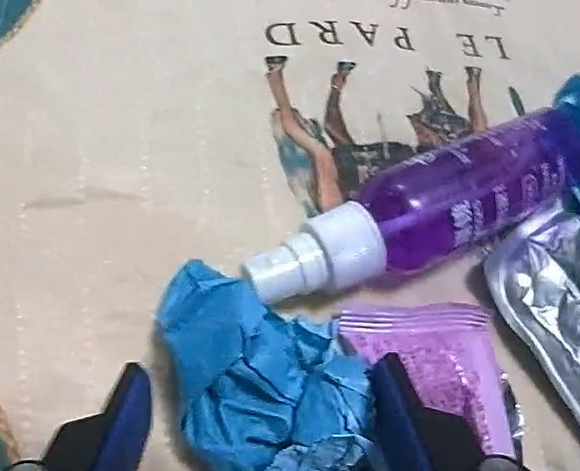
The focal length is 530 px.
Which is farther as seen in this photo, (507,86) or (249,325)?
(507,86)

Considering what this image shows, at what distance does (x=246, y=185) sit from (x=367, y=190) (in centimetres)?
4.0

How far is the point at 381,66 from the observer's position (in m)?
0.20

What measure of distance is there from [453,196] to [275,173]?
58 mm

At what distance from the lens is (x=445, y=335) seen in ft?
0.47

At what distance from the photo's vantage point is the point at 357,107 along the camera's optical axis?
0.613 feet

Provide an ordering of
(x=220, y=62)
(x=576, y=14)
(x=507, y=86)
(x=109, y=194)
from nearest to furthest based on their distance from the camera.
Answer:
1. (x=109, y=194)
2. (x=220, y=62)
3. (x=507, y=86)
4. (x=576, y=14)

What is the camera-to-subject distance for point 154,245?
0.495ft

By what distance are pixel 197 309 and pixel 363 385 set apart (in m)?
0.04

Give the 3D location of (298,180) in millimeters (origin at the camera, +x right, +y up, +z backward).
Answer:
(3, 18, -170)

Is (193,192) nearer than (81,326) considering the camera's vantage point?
No

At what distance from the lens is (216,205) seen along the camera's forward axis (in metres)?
0.16

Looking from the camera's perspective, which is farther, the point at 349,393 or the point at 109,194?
the point at 109,194

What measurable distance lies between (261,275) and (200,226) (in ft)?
0.10

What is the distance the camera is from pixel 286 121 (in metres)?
0.18

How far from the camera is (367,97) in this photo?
19.0 cm

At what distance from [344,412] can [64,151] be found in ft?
0.38

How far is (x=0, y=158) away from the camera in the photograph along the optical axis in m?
0.15

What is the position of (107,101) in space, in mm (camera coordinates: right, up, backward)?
(-62, 46, -167)

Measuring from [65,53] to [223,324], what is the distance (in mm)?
121

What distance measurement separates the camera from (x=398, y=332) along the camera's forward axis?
14.2 cm

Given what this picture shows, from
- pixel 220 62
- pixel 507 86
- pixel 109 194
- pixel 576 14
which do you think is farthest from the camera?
pixel 576 14

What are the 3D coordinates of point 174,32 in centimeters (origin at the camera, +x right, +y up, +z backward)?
(-4.3, 7.7, -18.5)
